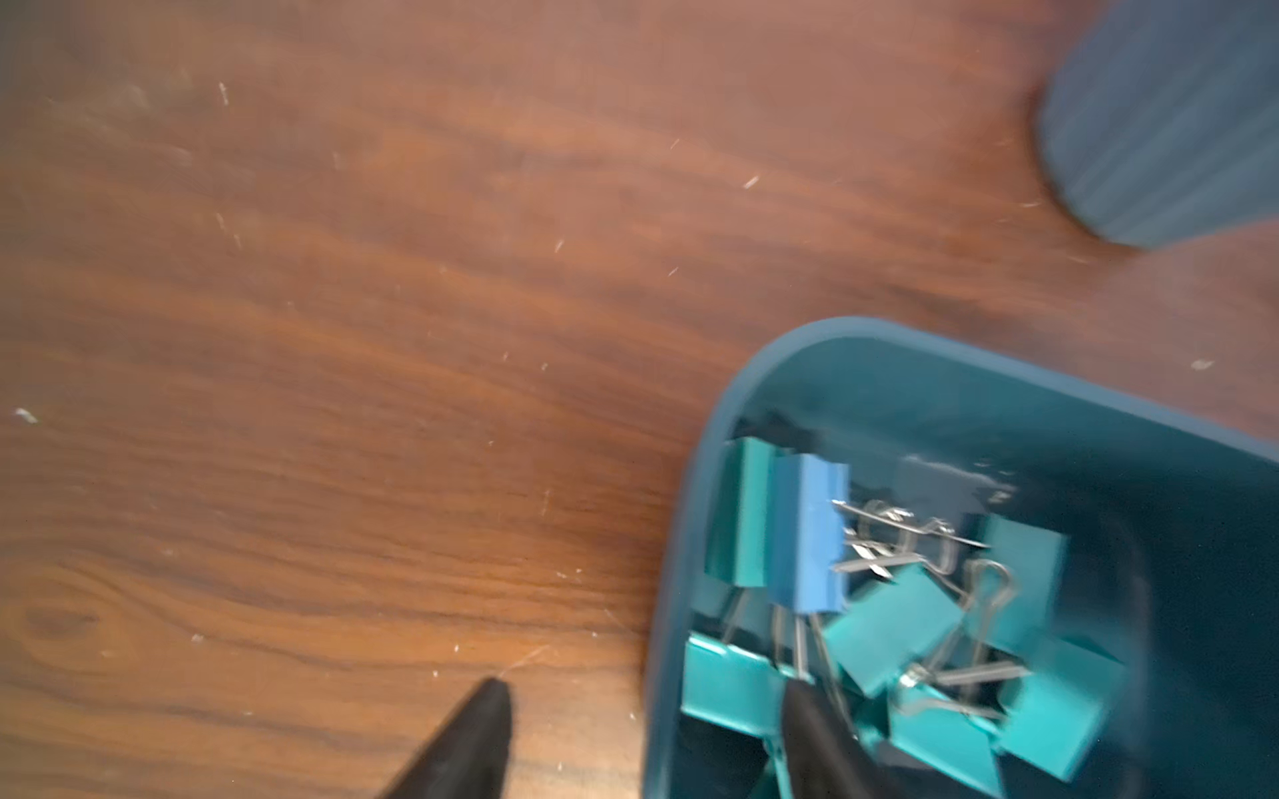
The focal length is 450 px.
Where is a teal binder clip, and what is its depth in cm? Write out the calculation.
Position in the image: (1059, 700)
Edges: (1026, 761), (1082, 645)
Apparent span = √((1082 - 1026)² + (761 - 645)²) = 129 px
Real span ≈ 4.7 cm
Depth = focal length · real span / apparent span = 450 · 4.7 / 129 = 16.4 cm
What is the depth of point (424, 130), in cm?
17.9
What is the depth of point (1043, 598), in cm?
18.2
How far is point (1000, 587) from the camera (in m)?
0.186
